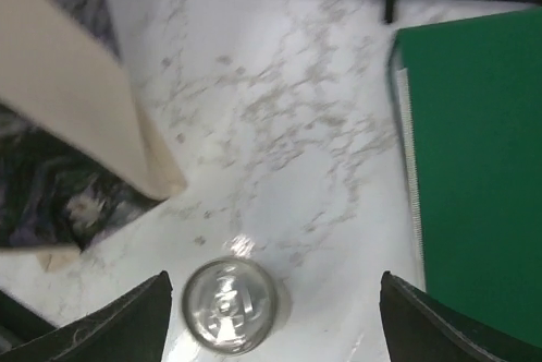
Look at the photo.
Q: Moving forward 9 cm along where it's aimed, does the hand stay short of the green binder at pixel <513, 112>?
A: yes
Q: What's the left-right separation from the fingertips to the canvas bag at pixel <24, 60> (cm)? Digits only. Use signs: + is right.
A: -15.4
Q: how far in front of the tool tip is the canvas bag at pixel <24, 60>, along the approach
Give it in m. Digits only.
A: 0.165
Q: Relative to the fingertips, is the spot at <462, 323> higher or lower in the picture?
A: lower
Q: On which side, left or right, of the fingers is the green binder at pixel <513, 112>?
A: right
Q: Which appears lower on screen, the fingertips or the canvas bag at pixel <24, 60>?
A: the fingertips
